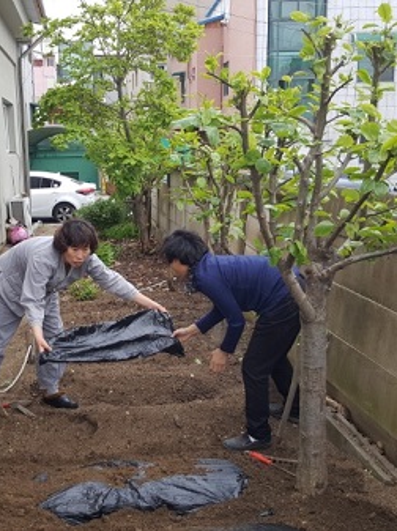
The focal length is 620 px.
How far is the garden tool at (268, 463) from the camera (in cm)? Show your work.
Edges: (246, 451), (295, 474)
Real size across the line of sight ≈ 29.5 cm
Size in the image = √((295 - 246)² + (474 - 451)²) = 54 px
Depth = focal length × real size / size in the image = 620 × 29.5 / 54 = 338.7 cm
